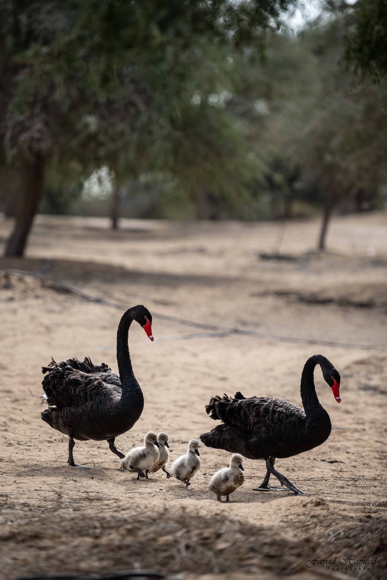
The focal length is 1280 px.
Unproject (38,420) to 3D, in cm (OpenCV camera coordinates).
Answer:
(-169, 143, 1399)

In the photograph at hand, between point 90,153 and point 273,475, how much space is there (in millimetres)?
23610

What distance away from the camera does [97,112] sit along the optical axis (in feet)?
104

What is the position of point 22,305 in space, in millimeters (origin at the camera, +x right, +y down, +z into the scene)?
(-3406, 312, 25375)

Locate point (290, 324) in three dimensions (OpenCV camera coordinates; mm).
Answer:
(2097, 748, 27625)

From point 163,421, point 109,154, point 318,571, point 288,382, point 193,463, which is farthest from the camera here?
point 109,154

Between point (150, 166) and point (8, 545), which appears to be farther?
point (150, 166)

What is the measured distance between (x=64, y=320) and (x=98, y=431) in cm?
1334

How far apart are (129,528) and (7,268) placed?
85.0ft

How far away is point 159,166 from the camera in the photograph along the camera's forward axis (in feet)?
115

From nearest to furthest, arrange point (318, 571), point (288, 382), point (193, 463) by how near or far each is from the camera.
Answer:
point (318, 571)
point (193, 463)
point (288, 382)

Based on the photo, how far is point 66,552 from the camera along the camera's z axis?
6785 mm

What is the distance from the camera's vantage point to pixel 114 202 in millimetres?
69312

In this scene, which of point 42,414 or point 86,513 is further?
point 42,414

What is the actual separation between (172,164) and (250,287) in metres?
4.39

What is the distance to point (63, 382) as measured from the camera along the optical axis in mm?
11750

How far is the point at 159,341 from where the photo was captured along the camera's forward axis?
22687 millimetres

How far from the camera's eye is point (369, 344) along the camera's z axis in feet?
79.4

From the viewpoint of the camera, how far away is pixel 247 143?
4200 cm

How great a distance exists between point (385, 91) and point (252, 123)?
48957mm

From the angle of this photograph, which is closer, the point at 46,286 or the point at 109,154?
the point at 46,286

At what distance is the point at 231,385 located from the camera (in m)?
17.8

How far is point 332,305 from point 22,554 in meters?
25.7
